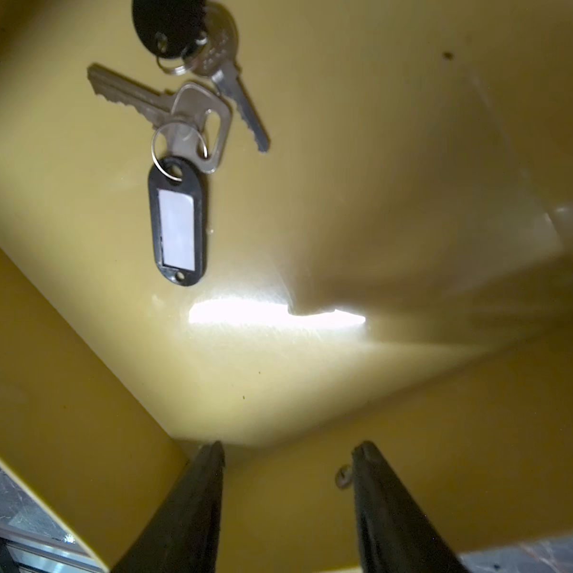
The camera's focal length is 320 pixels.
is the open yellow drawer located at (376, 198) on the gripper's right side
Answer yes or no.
Yes

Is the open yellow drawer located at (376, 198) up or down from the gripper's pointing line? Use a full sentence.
In gripper coordinates, the vertical direction toward the open yellow drawer located at (376, 198) is up.

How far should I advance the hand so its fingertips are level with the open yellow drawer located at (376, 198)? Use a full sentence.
The approach-axis offset between the TCP and the open yellow drawer located at (376, 198) is 47 mm.

